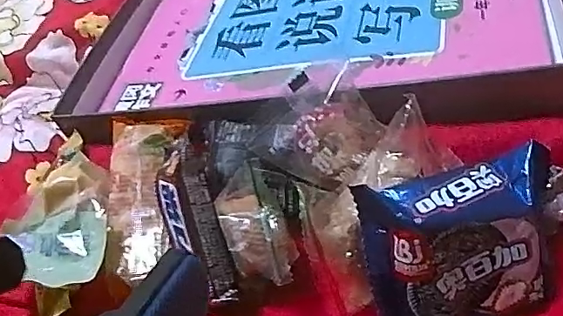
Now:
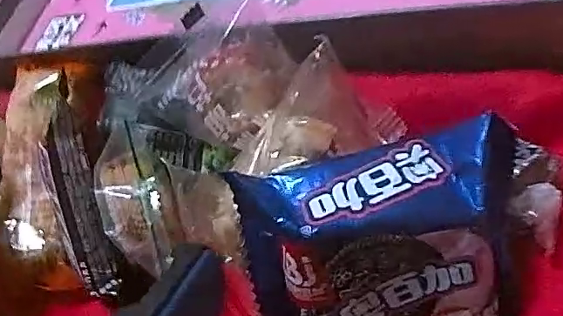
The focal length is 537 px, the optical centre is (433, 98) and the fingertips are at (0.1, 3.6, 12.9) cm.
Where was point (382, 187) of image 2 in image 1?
[464, 192]
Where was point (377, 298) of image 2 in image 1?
[461, 272]
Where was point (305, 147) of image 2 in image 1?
[400, 173]
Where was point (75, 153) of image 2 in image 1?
[199, 187]
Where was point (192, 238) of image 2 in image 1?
[308, 247]
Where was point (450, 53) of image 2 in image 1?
[488, 108]
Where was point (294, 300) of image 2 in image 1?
[402, 278]
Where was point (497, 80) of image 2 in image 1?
[526, 126]
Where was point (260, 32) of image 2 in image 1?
[351, 94]
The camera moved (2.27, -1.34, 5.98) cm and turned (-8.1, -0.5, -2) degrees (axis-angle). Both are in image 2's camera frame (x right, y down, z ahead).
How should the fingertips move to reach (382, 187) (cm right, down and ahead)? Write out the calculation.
Same point in image 1: (464, 192)
Lens distortion: small
Corrected for the turn = (464, 192) rotated by (8.1, 0.5, 2) degrees = (466, 116)
Parallax in x = 466 - 382 = 84 px
Pixels from centre = 466 - 433 = 33 px
Depth = (focal length * move right - pixels from centre * move ahead) / parallax = (537 * 2.27 - 33 * 5.98) / 84 = (1218.99 - 197.34) / 84 = 1021.65 / 84 = 12.2 cm
Right of the camera = (x - centre x) * depth / focal length = (382 - 433) * 12.2 / 537 = -1.2 cm
Down from the camera = (y - centre y) * depth / focal length = (187 - 98) * 12.2 / 537 = 2.0 cm
Offset = (right, down, depth) - fingertips = (-1.2, 2.0, 12.2) - (0.1, 3.6, 12.9) = (-1.3, -1.6, -0.7) cm
Would the fingertips close on that exact spot? maybe
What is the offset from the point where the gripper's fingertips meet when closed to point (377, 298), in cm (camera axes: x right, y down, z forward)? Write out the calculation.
Same point in image 1: (461, 272)
Lens distortion: small
Corrected for the turn = (461, 272) rotated by (8.1, 0.5, 2) degrees = (460, 192)
Parallax in y = 192 - 298 = -106 px
Pixels from centre = 192 - 98 = 94 px
Depth = (focal length * move down - pixels from centre * move ahead) / parallax = (537 * (-1.34) - 94 * 5.98) / (-106) = (-719.58 - 562.12) / (-106) = -1281.7 / (-106) = 12.1 cm
Right of the camera ≈ -1.3 cm
Down from the camera ≈ 4.8 cm
Offset = (right, down, depth) - fingertips = (-1.3, 4.8, 12.1) - (0.1, 3.6, 12.9) = (-1.4, 1.2, -0.8) cm
Would the fingertips close on that exact spot? yes
